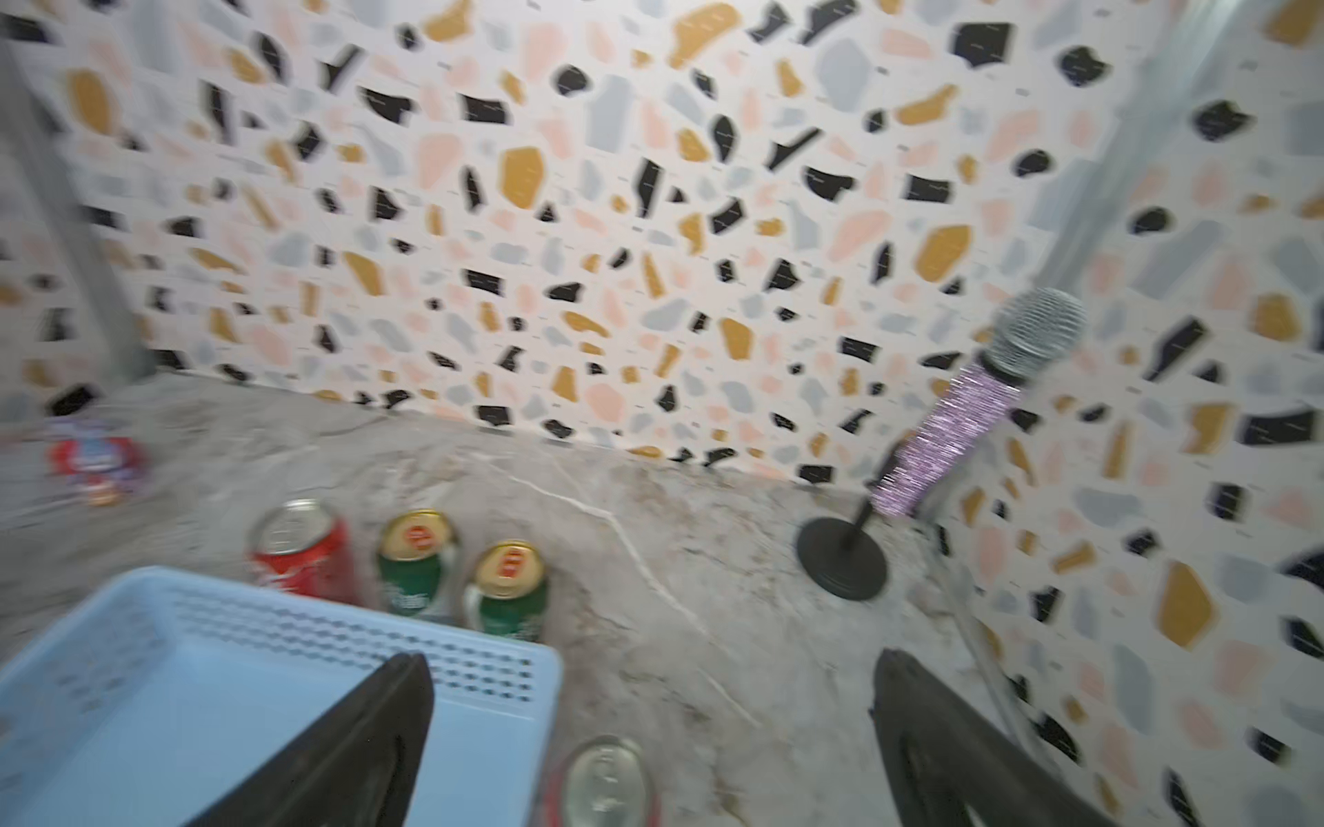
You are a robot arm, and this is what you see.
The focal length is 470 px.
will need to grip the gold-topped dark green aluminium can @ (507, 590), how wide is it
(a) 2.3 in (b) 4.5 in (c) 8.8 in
(a)
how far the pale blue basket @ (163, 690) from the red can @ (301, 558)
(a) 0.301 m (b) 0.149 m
(b)
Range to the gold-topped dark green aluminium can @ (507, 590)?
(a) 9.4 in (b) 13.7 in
(b)
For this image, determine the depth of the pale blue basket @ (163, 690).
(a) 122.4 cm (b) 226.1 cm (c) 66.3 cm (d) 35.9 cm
(d)
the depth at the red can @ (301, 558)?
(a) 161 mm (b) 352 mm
(b)
